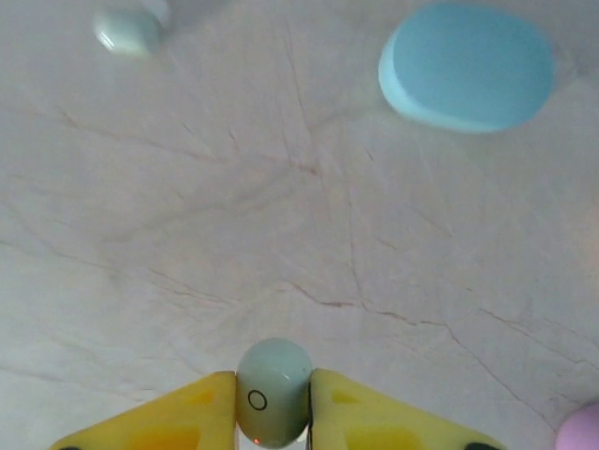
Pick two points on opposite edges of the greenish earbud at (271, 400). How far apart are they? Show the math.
Actual size ≈ 2.0 cm
Opposite edges: (268, 447), (276, 338)
Apparent size = √((276 − 268)² + (447 − 338)²) = 109 px
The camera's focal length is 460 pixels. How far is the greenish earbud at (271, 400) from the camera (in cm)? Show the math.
Depth = focal length × actual size ÷ apparent size = 460 × 2.0 ÷ 109 = 8.4 cm
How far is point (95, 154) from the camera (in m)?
0.18
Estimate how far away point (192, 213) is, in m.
0.18
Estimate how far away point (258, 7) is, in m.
0.18
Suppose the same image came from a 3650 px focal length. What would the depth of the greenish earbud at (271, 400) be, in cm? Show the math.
Depth = focal length × actual size ÷ apparent size = 3650 × 2.0 ÷ 109 = 67.0 cm
